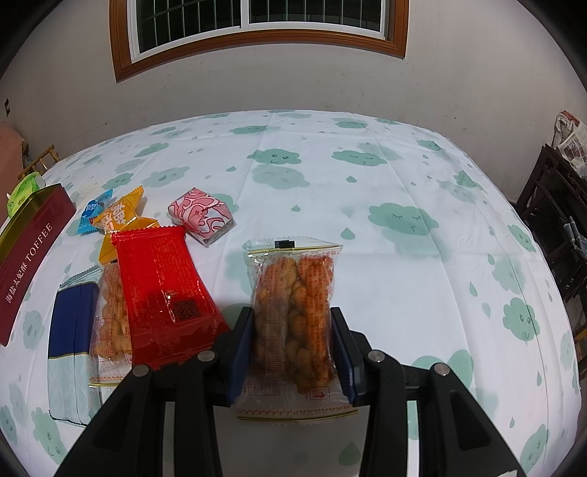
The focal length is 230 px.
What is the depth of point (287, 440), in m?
0.084
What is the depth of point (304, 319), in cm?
10.1
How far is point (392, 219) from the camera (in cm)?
18.6
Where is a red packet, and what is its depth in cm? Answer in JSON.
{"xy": [164, 294], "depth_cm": 11.6}
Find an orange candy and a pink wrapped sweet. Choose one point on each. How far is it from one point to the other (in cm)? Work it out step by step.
Orange candy: pixel (120, 219), depth ≈ 14.9 cm
Pink wrapped sweet: pixel (202, 216), depth ≈ 15.4 cm
Offset across the image ≈ 7.8 cm
Depth offset = 15.4 - 14.9 = 0.5 cm
Total distance = √(offset across the image² + depth offset²) = √(7.8² + 0.5²) = 7.8 cm
